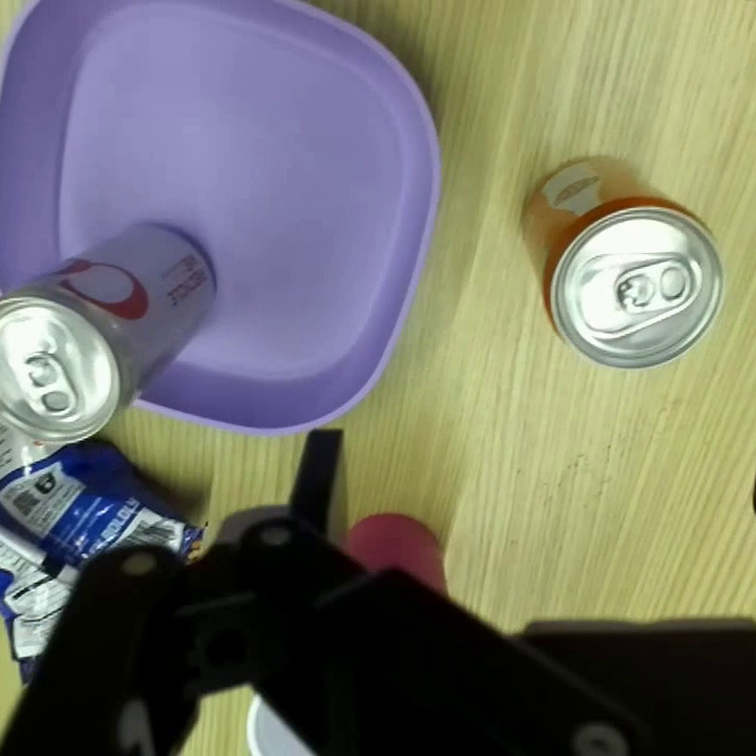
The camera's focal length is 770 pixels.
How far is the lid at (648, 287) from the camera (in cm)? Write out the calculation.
True span ≈ 5.3 cm
Edge pixels: (551, 287), (721, 287)
Apparent span = 721 - 551 = 170 px
Distance = focal length * true span / apparent span = 770 * 5.3 / 170 = 24.0 cm
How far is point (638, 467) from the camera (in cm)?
38.4
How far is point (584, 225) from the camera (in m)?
0.238
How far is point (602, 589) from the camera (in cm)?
41.3
